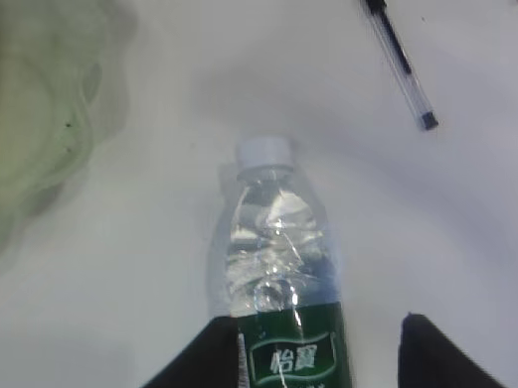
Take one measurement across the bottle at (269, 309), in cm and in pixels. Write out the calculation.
Physical span ~ 5.5 cm
Opposite edges: (231, 314), (338, 302)
Span in pixels = sqrt((338 - 231)**2 + (314 - 302)**2) = 108 px
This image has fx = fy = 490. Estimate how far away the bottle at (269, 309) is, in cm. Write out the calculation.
Distance from the camera = focal length * physical span / span in pixels = 490 * 5.5 / 108 = 25.0 cm
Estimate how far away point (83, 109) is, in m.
0.324
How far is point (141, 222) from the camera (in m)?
0.313
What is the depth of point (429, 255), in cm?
29.2
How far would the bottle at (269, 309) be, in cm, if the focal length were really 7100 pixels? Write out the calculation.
Distance from the camera = focal length * physical span / span in pixels = 7100 * 5.5 / 108 = 361.6 cm
